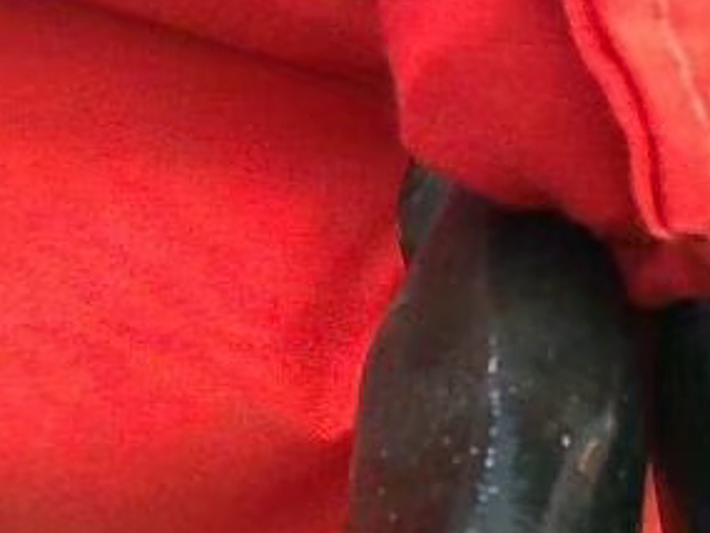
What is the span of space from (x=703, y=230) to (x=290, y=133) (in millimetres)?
54

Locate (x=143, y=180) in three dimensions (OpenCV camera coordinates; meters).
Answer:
(-0.021, -0.009, 0.102)

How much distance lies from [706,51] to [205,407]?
5.9 centimetres

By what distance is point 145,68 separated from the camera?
101mm

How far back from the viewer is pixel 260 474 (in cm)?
9.7

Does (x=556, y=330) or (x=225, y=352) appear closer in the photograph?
(x=556, y=330)

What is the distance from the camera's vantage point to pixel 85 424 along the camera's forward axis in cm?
9.8

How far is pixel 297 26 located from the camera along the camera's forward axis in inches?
3.66

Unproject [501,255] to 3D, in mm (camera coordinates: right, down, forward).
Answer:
(9, -1, 60)

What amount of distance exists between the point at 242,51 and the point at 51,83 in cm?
1.9

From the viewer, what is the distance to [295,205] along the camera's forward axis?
10.1cm

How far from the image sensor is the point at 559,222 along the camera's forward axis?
6.1 centimetres

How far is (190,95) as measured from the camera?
0.332 ft

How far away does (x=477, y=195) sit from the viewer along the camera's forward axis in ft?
0.209

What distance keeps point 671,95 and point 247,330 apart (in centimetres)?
5.5

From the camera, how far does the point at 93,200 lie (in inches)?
4.01

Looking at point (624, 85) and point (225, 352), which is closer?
point (624, 85)

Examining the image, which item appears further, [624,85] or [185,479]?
[185,479]

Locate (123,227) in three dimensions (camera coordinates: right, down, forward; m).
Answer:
(-0.022, -0.004, 0.101)
